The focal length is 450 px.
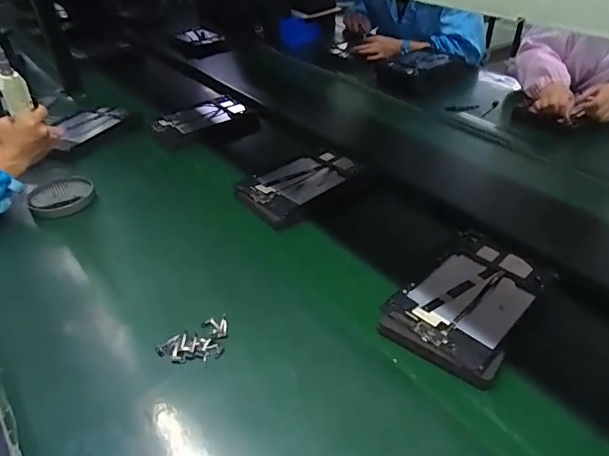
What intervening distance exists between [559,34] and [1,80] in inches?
50.19

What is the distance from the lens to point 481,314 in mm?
596

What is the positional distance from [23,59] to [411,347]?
1.656 meters

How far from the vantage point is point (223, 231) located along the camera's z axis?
2.652 feet

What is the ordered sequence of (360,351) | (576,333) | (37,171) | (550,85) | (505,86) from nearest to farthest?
1. (360,351)
2. (576,333)
3. (37,171)
4. (550,85)
5. (505,86)

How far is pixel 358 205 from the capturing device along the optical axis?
809mm

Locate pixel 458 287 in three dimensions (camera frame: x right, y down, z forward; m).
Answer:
(0.223, 0.086, 0.639)

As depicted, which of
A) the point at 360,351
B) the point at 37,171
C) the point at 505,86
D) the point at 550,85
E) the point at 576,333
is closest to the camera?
the point at 360,351

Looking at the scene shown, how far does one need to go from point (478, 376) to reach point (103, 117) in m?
1.031

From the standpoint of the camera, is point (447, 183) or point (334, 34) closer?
point (447, 183)

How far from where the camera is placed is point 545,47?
1.201 meters

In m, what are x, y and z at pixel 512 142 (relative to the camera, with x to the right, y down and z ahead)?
(0.522, -0.215, 1.111)

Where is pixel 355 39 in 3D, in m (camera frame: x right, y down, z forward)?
(0.184, -0.671, 1.597)

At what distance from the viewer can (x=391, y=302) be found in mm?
611

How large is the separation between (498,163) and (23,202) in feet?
3.481

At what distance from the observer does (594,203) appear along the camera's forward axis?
907mm

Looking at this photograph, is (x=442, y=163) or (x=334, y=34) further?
(x=334, y=34)

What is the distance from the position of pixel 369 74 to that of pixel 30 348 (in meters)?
1.177

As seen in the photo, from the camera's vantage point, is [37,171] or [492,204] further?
[492,204]

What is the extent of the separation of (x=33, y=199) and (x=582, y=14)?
0.910 metres

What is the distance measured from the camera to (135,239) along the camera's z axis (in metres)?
0.826

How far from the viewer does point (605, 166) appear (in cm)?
105.3

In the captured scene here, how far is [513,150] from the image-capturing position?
1.114m
